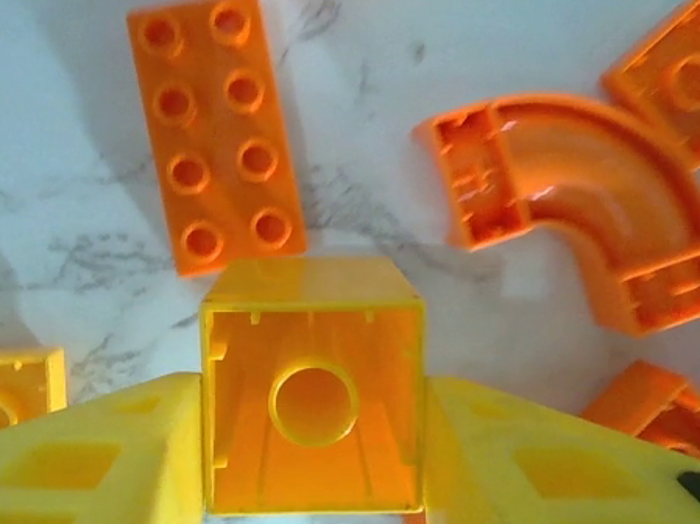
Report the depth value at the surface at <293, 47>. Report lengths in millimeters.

around 149 mm

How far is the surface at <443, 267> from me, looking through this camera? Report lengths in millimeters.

around 159 mm

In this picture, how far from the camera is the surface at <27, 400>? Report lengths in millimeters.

around 137 mm

